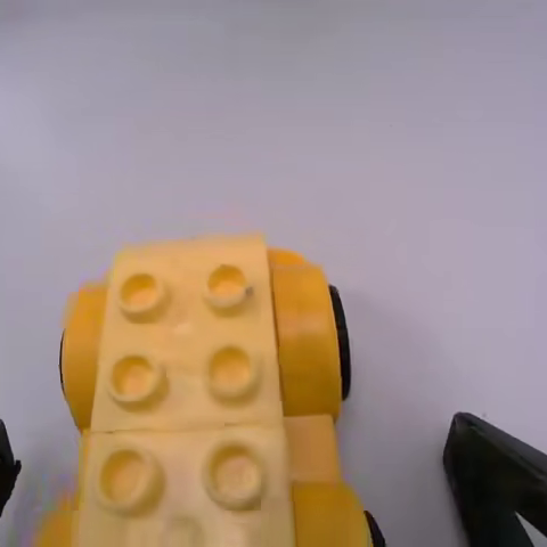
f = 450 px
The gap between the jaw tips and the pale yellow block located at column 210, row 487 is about 0.033m.
